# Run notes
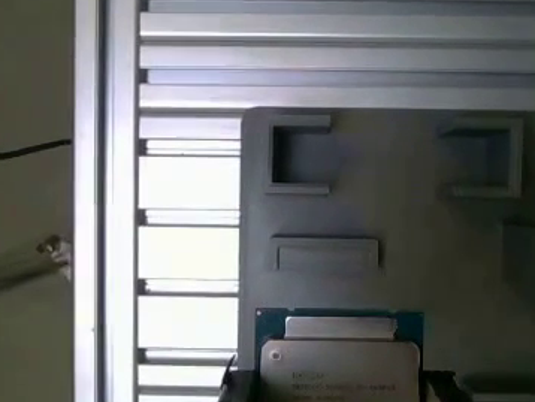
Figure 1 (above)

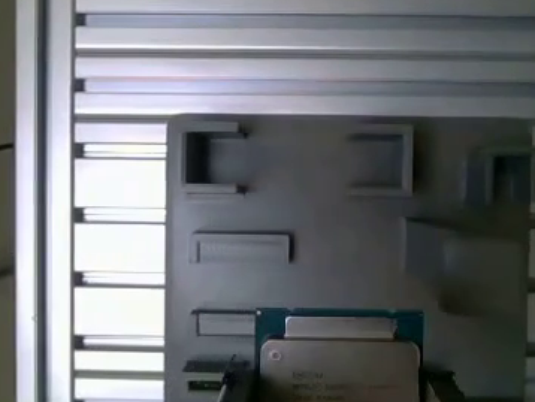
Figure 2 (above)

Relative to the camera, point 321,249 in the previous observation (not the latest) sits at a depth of twelve inches.
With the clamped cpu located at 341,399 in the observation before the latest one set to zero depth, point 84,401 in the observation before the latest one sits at seven inches.
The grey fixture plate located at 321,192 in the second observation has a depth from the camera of fourteen inches.
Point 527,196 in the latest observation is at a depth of twelve inches.
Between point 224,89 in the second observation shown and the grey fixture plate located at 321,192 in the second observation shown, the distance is three inches.
